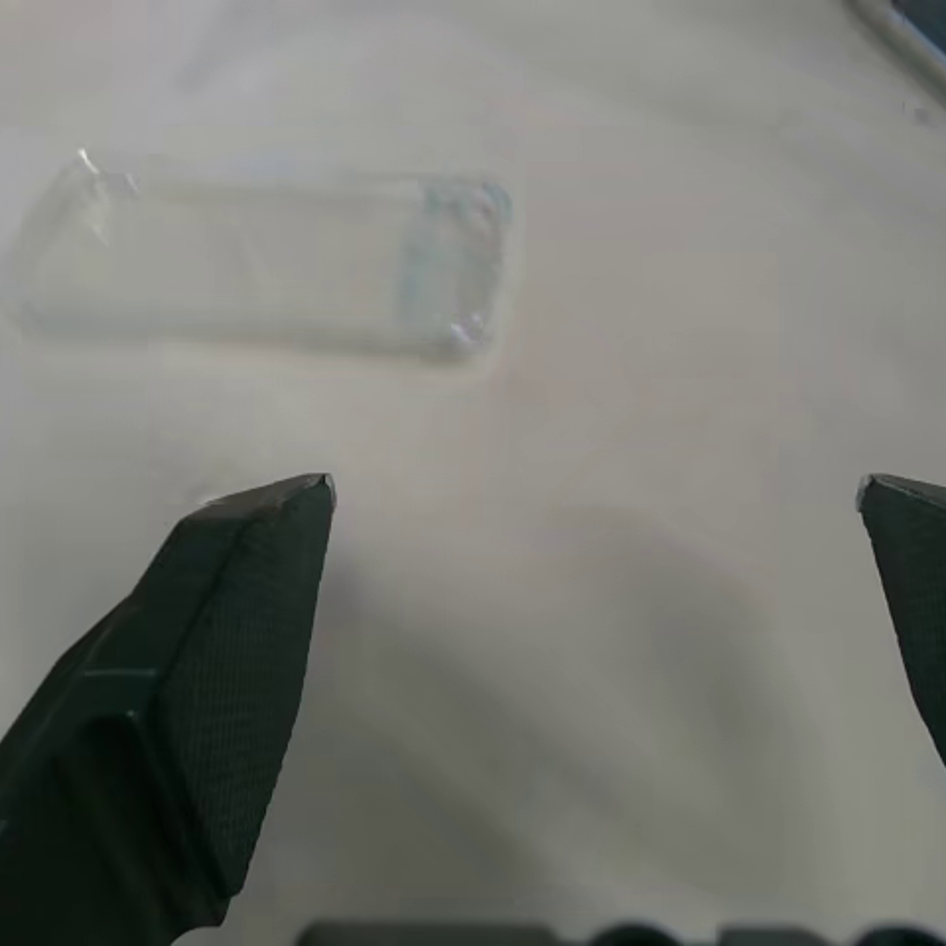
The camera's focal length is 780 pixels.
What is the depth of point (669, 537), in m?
0.14
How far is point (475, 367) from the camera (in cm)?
17.0
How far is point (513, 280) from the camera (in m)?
0.19
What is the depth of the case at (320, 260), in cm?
19.0
